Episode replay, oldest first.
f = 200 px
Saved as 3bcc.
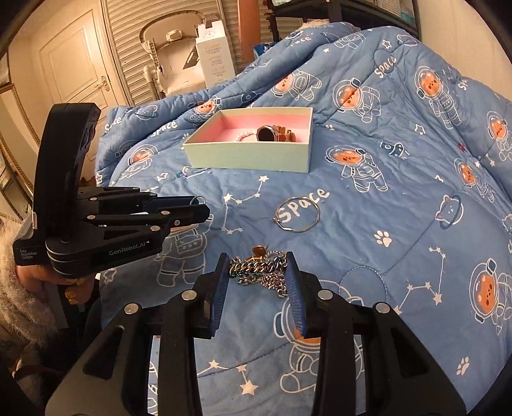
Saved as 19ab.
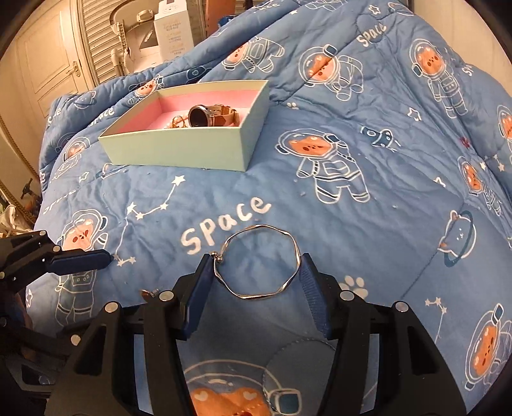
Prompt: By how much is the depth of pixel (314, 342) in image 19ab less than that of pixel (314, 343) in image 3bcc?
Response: 3.4cm

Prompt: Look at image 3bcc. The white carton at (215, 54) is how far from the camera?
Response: Approximately 53.8cm

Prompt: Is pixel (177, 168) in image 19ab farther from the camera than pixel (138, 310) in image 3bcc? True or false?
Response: True

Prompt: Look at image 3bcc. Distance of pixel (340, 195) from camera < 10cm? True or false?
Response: False

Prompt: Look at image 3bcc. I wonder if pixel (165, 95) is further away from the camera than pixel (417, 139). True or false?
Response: True

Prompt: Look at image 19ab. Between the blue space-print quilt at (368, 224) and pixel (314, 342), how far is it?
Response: Approximately 9.6cm

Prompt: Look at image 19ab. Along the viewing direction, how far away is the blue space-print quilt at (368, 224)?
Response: Approximately 13.6cm

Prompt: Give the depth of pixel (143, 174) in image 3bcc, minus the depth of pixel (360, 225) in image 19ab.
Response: 19.4cm

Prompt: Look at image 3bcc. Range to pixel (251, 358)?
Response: Approximately 12.3cm

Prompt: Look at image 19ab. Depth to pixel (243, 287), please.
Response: Approximately 11.7cm

